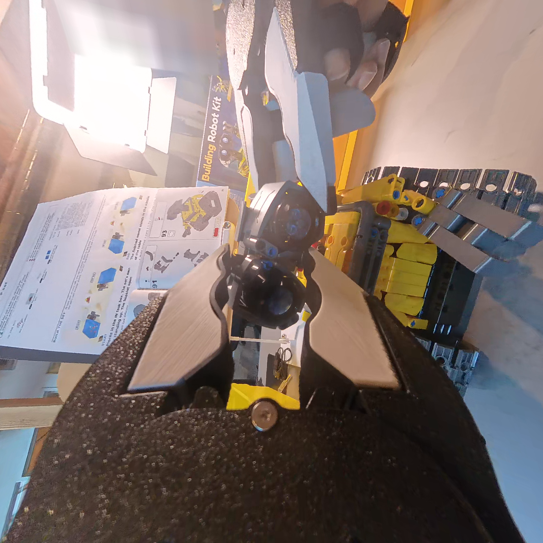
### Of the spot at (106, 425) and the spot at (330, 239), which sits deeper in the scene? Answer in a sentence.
The spot at (330, 239) is farther.

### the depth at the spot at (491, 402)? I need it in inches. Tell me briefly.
Close to 6.3 inches.

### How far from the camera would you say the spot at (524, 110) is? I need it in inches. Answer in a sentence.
I'd say 6.5 inches.

